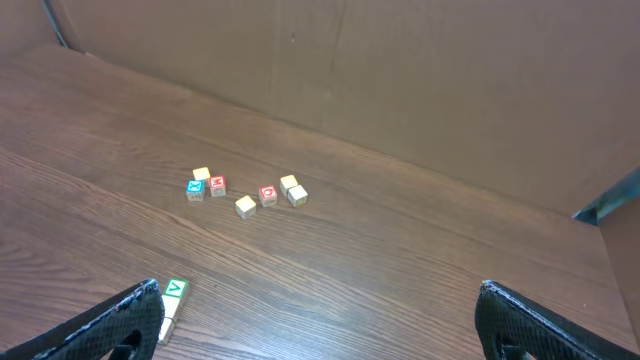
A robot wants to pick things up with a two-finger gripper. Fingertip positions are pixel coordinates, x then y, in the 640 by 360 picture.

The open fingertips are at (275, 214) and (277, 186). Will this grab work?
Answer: No

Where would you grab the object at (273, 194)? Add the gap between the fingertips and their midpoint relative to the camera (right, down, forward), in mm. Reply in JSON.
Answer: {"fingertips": [[255, 201], [279, 195]], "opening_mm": 53, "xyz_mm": [-104, 42, 688]}

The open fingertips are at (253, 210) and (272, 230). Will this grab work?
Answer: No

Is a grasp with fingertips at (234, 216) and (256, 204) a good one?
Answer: Yes

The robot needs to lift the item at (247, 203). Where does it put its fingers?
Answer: [[247, 194], [247, 226]]

